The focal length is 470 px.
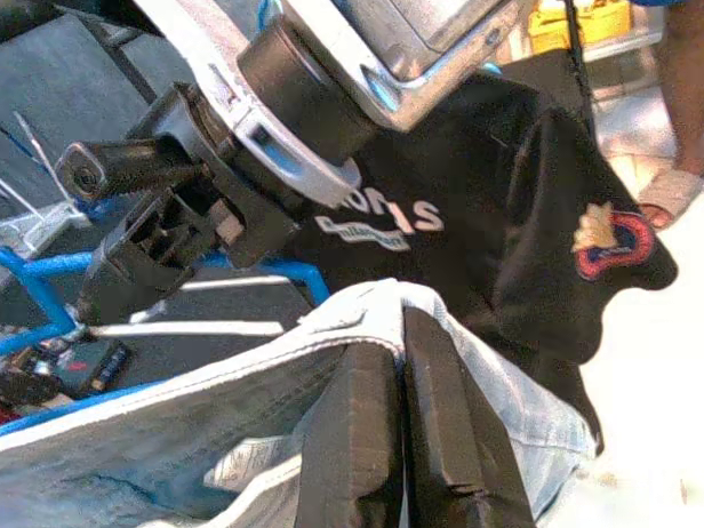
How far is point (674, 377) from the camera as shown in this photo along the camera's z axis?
818 millimetres

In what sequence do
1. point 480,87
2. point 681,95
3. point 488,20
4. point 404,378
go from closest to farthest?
point 404,378, point 488,20, point 480,87, point 681,95

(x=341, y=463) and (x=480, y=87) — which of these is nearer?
(x=341, y=463)

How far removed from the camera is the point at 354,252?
1.907ft

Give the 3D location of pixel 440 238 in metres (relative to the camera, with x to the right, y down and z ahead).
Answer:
(0.089, -0.026, 0.467)

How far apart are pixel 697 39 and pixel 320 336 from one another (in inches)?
47.35

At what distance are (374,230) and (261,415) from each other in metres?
0.430

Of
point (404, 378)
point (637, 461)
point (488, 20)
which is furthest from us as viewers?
point (637, 461)

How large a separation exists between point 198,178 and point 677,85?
1199 mm

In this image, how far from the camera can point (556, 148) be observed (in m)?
0.334

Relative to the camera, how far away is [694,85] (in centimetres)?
98.4

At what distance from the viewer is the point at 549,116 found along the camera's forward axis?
1.054 feet

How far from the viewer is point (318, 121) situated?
0.143 meters

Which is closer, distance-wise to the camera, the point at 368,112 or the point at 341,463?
the point at 341,463

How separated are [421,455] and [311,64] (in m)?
0.112

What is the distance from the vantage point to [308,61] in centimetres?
13.4

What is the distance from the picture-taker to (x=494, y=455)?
65mm

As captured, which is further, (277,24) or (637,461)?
(637,461)

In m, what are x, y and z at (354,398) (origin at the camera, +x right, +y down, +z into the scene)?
(0.000, 0.020, 0.068)

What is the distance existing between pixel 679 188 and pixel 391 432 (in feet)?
3.935

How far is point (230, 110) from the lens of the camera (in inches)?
5.59

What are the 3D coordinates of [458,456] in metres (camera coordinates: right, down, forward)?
(0.014, 0.026, 0.061)

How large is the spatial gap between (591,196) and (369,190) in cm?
20.6
